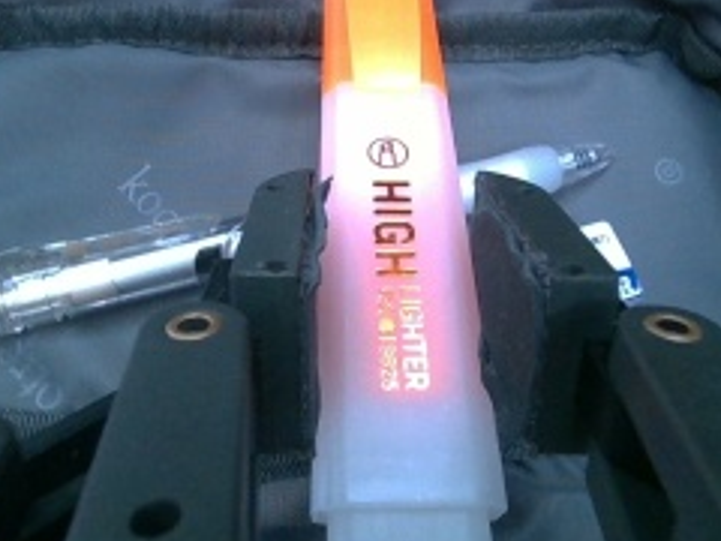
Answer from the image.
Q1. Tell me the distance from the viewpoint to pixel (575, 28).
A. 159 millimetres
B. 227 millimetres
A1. A. 159 millimetres

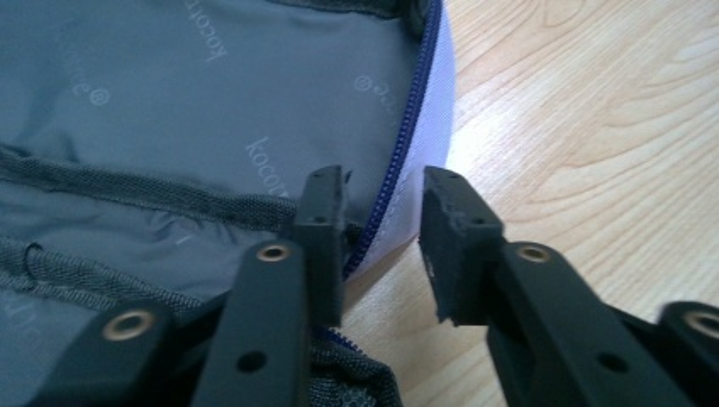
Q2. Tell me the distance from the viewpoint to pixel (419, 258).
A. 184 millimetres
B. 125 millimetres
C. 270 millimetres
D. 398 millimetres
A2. B. 125 millimetres

